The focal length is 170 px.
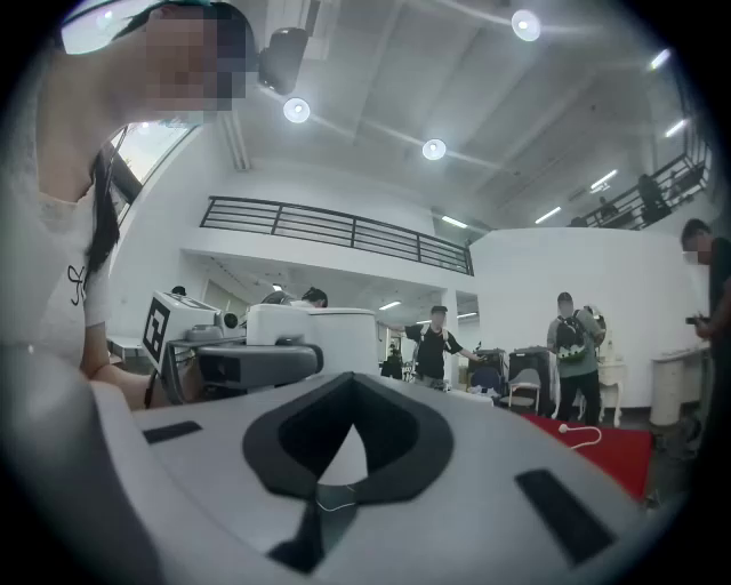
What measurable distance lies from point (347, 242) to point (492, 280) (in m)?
3.180

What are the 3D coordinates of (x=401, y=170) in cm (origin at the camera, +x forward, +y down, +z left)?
(361.6, -288.8, -89.9)

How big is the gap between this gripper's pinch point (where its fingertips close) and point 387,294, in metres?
4.202

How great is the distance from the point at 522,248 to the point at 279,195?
4952 mm

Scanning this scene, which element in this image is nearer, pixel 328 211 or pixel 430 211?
pixel 328 211

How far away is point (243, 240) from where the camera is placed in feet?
8.437

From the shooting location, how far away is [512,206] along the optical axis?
4206 millimetres

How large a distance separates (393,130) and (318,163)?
1.833 m

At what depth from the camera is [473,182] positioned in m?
3.804

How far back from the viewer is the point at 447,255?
386.0 cm

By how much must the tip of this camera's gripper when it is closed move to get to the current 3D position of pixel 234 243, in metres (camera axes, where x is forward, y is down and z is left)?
(2.406, -0.861, 2.221)

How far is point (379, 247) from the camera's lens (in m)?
3.436

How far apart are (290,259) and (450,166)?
14.272 ft

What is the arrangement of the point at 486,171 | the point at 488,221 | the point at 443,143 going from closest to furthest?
the point at 443,143, the point at 486,171, the point at 488,221

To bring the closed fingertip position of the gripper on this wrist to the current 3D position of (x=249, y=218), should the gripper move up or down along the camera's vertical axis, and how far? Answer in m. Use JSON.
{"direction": "up", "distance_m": 1.446}

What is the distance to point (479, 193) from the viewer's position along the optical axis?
407.1cm

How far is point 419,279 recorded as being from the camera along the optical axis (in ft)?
10.852

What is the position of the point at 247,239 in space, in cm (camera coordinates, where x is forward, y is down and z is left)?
(259.0, -89.0, 202.1)

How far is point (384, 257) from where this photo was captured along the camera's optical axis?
3.213m

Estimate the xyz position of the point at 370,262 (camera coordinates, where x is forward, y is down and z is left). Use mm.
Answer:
(3114, -521, -119)

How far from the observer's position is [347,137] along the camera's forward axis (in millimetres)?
2991

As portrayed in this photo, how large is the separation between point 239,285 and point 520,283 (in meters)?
6.768

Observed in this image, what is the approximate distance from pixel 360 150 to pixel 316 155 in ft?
3.250

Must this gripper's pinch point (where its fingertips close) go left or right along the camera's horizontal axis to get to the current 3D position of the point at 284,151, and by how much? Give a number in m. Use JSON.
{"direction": "left", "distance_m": 1.779}

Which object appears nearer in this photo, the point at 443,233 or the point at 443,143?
the point at 443,143

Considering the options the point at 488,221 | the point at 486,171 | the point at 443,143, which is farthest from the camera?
the point at 488,221

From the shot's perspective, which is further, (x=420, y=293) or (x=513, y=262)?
(x=420, y=293)
